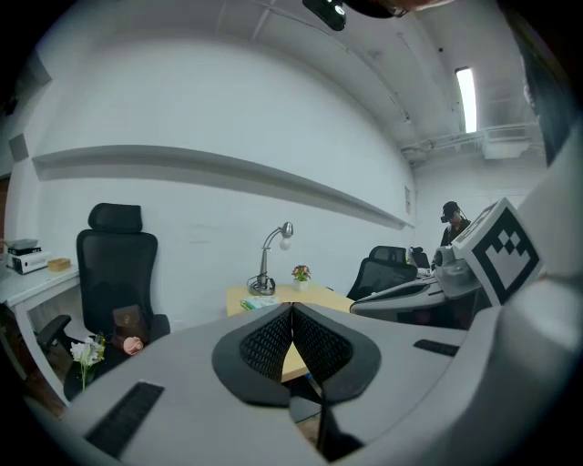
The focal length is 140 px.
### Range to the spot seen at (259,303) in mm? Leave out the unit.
455

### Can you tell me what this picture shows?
A wide-angle view from a gripper shows its dark jaws in a white-walled room with office chairs, desks, a lamp, flowers and someone wearing a headset in the background.

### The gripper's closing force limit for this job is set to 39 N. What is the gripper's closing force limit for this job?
39 N

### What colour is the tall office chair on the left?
The tall office chair on the left is black.

